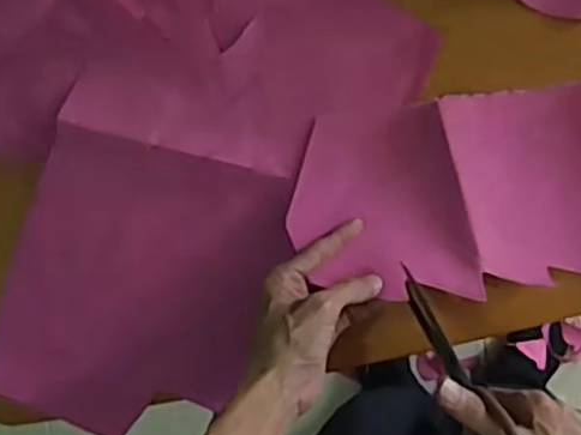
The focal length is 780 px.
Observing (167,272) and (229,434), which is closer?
(229,434)

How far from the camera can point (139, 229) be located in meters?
0.66

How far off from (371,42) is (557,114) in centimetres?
16.3

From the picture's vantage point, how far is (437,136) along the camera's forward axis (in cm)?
62.9

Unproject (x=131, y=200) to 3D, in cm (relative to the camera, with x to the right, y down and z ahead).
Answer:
(-13.2, -1.3, 66.3)

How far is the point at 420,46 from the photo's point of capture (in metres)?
0.64

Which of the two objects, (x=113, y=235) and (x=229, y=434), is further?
(x=113, y=235)

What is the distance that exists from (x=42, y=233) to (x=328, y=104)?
0.866 feet

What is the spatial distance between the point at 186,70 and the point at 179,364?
0.804 feet

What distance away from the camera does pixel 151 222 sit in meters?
0.66

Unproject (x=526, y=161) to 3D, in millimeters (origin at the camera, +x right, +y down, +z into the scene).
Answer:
(192, -46, 632)

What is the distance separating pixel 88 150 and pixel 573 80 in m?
0.40

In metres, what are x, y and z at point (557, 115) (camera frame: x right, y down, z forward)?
(0.217, -0.083, 0.631)

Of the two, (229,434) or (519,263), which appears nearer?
(229,434)

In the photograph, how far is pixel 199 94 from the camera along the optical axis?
66.4cm

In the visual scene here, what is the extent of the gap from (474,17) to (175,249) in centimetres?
31.0

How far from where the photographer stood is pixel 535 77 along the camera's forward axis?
24.98 inches

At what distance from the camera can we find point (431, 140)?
2.065ft

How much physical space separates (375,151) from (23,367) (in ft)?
1.12

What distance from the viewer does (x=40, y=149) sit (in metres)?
0.69

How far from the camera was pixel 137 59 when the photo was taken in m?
0.67
